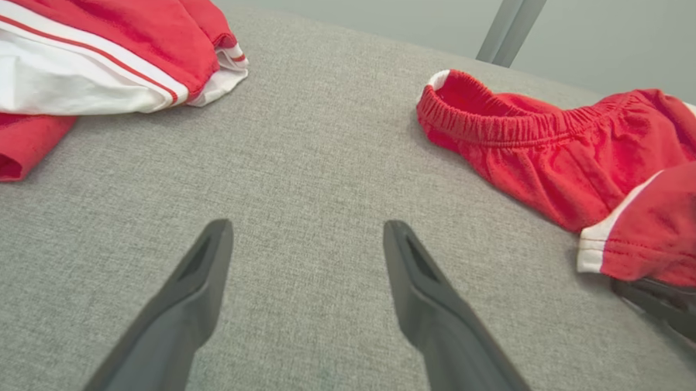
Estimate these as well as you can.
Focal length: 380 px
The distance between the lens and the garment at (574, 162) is 23.0 cm.
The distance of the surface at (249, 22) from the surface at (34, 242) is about 28.0 cm.
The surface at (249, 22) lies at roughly 35.2 cm from the camera.
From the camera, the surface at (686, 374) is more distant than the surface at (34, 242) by 3.5 cm.
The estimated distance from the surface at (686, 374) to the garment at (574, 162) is 11.4 cm.
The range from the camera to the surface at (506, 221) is 22.1 cm.
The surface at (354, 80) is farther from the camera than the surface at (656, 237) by 10.5 cm.
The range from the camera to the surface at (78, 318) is 13.3 cm.
